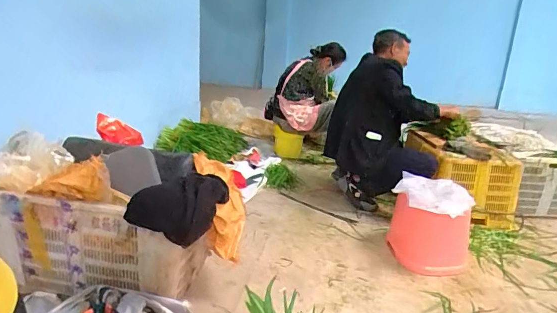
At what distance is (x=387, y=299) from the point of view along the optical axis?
4.440 feet

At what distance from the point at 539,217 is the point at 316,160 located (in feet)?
4.179

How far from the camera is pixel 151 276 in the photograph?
115.6 cm

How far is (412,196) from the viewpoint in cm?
140.2

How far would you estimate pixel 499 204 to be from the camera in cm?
182.8

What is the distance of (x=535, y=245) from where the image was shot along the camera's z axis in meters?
1.771

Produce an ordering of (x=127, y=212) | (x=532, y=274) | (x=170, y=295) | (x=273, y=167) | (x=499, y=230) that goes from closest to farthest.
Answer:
1. (x=127, y=212)
2. (x=170, y=295)
3. (x=532, y=274)
4. (x=499, y=230)
5. (x=273, y=167)

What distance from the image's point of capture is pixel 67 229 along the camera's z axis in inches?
45.23

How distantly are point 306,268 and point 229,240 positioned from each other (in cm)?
40.7

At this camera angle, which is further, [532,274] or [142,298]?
[532,274]

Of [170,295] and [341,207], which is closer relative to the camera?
[170,295]

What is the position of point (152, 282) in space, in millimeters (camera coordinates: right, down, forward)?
(-370, 369, 1161)

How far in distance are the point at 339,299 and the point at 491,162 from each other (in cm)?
99.6

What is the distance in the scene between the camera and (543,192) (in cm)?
195.7

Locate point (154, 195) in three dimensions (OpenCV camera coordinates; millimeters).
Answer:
(-354, 111, 1129)

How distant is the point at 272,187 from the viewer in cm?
217.8

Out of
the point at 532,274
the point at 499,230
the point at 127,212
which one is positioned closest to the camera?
the point at 127,212

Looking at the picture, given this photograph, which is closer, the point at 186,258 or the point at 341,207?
the point at 186,258

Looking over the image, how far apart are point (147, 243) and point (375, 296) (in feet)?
2.590

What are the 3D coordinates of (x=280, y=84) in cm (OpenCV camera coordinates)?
(1.3, -46.7, 256.1)

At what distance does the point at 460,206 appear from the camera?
4.769 ft

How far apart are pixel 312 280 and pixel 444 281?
0.518m

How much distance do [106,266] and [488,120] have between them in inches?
88.21
